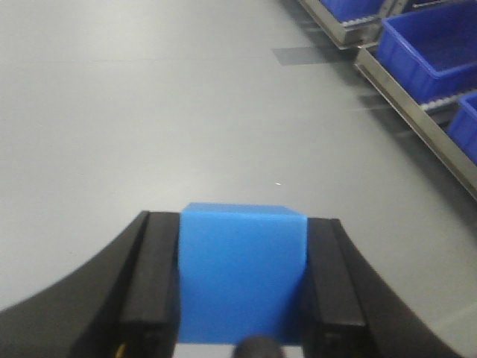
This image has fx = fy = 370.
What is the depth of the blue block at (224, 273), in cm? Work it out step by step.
True size ≈ 3.8 cm
Edges: (180, 272), (302, 276)
Apparent size = √((302 − 180)² + (276 − 272)²) = 122 px
Depth = focal length × true size ÷ apparent size = 370 × 3.8 ÷ 122 = 11.5 cm
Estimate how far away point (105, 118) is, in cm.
136.8
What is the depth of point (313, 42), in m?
1.951
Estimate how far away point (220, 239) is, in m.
0.120
